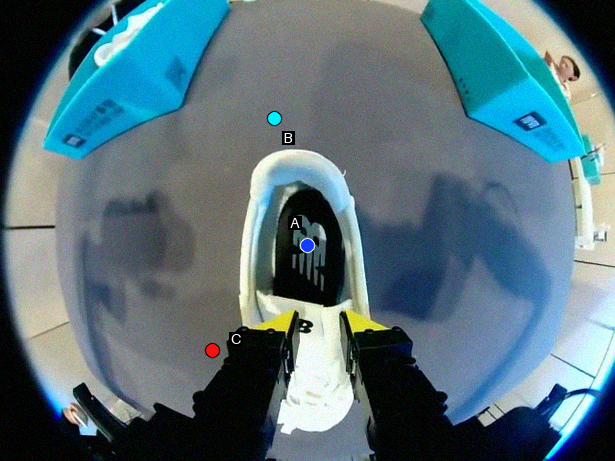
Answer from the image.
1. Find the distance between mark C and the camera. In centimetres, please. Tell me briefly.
That's 19.9 cm.
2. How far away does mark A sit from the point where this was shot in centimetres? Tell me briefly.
15.9 cm from the camera.
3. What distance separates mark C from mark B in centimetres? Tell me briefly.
Around 28.7 cm, point to point.
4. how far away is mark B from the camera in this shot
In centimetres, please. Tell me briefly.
19.3 cm, roughly.
